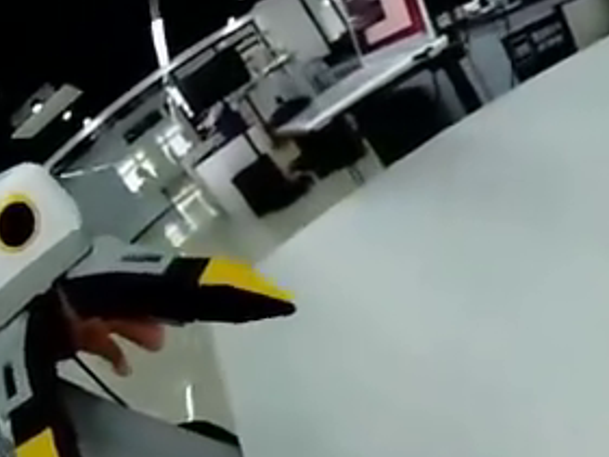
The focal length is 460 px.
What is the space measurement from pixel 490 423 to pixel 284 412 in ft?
0.487

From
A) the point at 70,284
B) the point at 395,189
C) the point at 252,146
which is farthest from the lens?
the point at 252,146

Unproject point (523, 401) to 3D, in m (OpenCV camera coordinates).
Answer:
(0.101, 0.081, 0.187)

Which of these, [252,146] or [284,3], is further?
[284,3]

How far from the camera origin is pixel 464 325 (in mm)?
259

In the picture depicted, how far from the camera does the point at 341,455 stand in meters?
0.229

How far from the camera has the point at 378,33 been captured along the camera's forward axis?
79.0cm

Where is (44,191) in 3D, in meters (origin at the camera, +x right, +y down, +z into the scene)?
(-0.136, -0.024, 0.212)

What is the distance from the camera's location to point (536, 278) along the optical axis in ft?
0.836

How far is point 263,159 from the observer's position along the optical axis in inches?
146.30

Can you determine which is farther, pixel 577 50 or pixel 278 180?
pixel 278 180

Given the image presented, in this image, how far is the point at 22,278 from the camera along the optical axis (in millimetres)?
206

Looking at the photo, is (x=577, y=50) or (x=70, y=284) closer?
(x=70, y=284)

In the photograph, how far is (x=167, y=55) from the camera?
4.922 meters

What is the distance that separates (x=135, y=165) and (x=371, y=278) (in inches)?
201.29

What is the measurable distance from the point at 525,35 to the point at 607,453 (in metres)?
2.069

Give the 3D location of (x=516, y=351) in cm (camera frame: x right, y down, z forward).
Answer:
(11.1, 6.4, 21.6)

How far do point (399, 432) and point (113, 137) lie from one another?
5.380 metres

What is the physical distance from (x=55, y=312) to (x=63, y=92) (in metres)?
5.012

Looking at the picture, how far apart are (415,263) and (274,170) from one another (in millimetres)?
3435

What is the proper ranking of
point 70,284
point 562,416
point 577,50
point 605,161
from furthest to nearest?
point 577,50 > point 605,161 > point 70,284 > point 562,416

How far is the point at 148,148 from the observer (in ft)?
16.413

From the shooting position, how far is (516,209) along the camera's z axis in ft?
1.106
